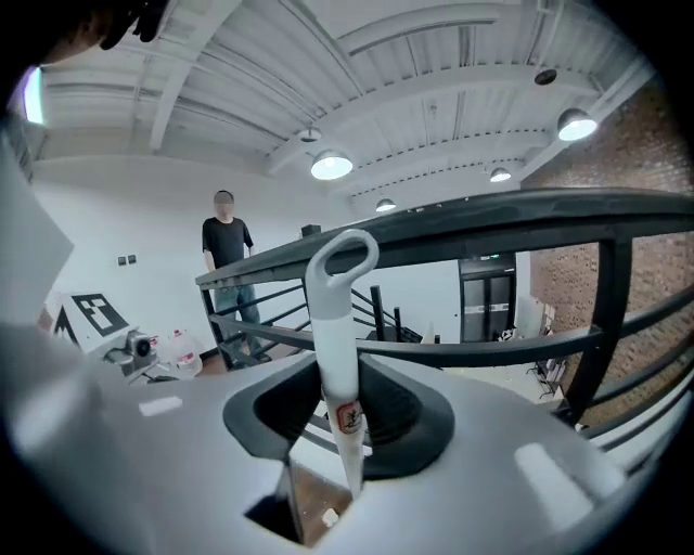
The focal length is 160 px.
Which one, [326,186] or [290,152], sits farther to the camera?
[326,186]

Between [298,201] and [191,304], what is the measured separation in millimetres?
2749

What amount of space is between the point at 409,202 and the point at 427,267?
218.3cm

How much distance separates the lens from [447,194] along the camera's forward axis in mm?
4235

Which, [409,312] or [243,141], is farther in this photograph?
[409,312]

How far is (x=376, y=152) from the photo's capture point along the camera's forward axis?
3015mm

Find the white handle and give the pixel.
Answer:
[337,325]

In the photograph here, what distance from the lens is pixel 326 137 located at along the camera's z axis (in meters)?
1.977

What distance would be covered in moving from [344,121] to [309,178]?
6.967ft

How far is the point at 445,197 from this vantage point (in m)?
4.286

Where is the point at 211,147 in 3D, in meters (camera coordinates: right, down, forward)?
(-1.948, -1.871, 1.671)

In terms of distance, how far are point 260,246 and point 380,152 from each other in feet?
10.168

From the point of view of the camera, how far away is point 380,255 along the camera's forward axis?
239mm

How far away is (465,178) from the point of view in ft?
12.634

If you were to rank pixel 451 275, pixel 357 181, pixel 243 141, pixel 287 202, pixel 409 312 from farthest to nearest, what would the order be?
1. pixel 409 312
2. pixel 451 275
3. pixel 357 181
4. pixel 287 202
5. pixel 243 141

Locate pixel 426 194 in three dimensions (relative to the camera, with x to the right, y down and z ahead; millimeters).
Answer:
(2615, -2476, 4511)

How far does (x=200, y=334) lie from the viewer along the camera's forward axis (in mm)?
1588

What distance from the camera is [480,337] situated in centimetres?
461.2
